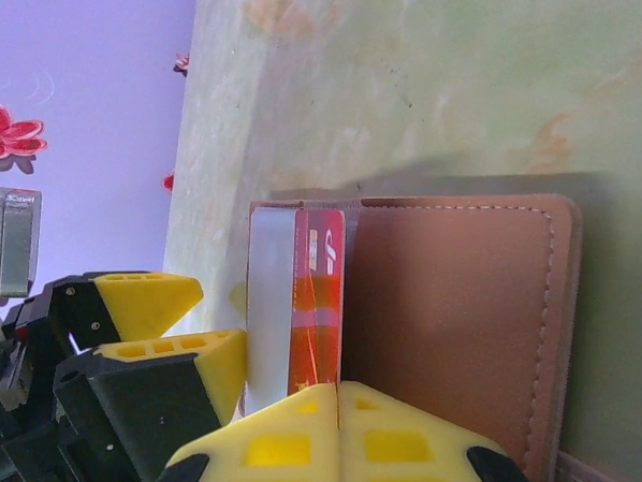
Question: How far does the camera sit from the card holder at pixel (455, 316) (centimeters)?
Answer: 8.6

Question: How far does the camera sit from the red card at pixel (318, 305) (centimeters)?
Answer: 11.4

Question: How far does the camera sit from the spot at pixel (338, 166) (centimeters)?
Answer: 14.7

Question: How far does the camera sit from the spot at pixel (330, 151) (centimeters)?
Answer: 15.5

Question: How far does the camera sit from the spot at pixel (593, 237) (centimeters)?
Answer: 6.6

